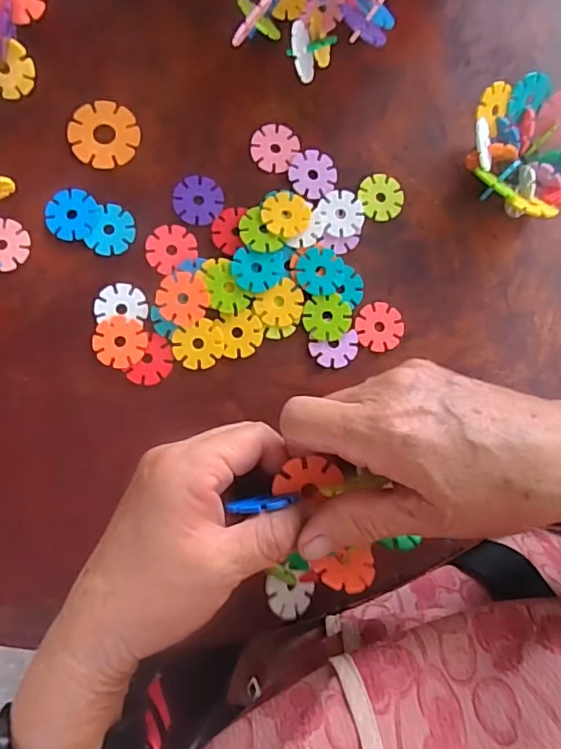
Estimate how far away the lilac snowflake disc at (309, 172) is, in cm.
35.0
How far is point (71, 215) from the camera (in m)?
0.328
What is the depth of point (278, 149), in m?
0.347
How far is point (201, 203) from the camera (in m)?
0.339
